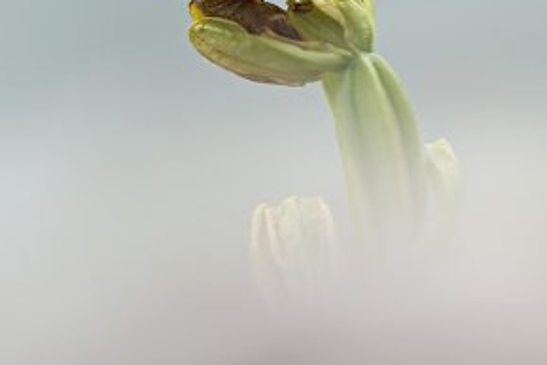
Operator: So how far away from us is the flower stem seen at x=368, y=74 in this picture? No need to be exact.
Robot: The depth is 6 inches.
Operator: In this picture, how far from the camera is point x=258, y=23? No need to be exact.
Robot: Looks like 6 inches.
Operator: For this image, determine the depth of the green sepal seen at x=265, y=53. No need to be exact.
Robot: About 6 inches.
Operator: Give me the range from the camera to point x=396, y=184. No need to be exact.
Robot: Maybe 6 inches.
